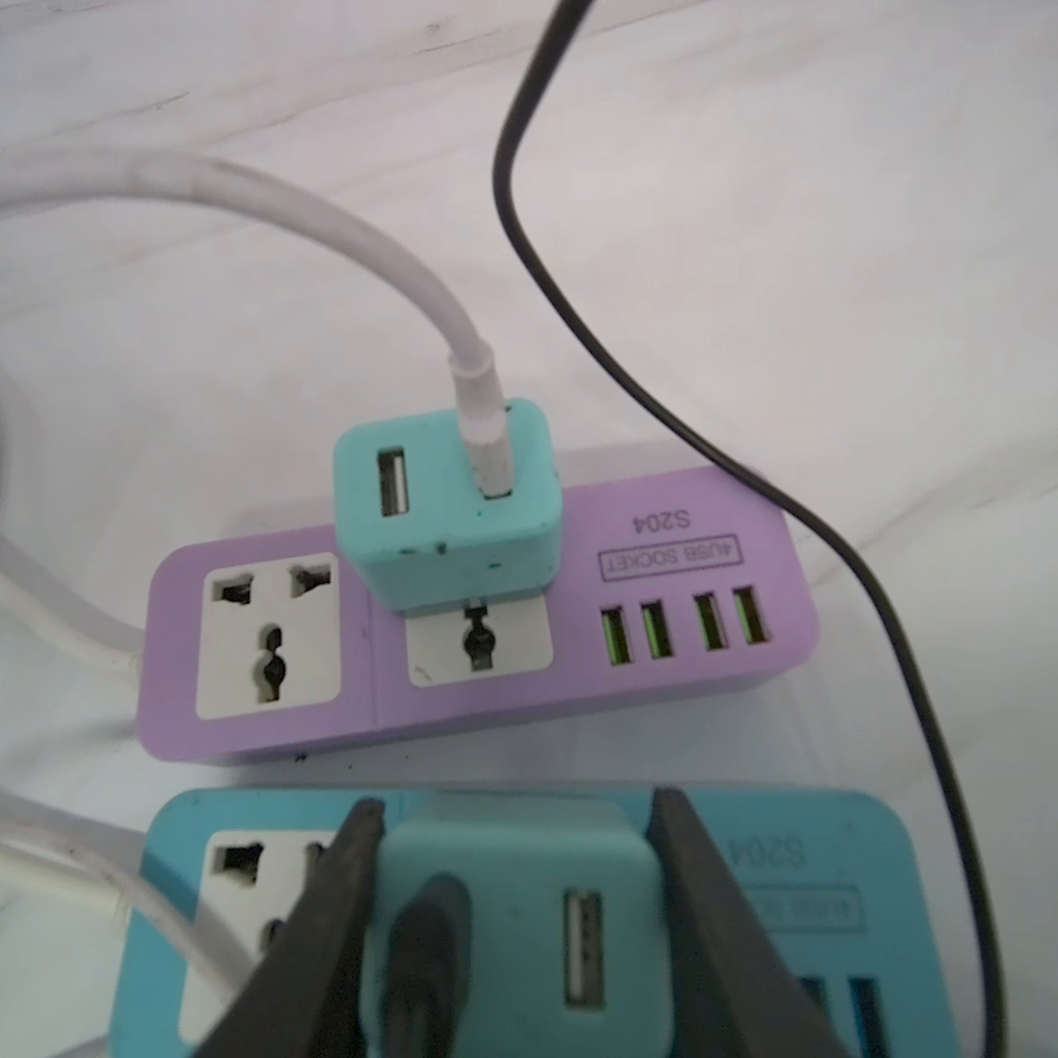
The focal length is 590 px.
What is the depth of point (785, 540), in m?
0.141
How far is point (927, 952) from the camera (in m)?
0.110
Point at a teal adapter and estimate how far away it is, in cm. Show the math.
Position in the image: (439, 548)
Edges: (336, 529), (561, 490)
Apparent size = √((561 - 336)² + (529 - 490)²) = 228 px
True size ≈ 4.0 cm
Depth = focal length · true size / apparent size = 590 · 4.0 / 228 = 10.4 cm
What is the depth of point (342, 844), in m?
0.082
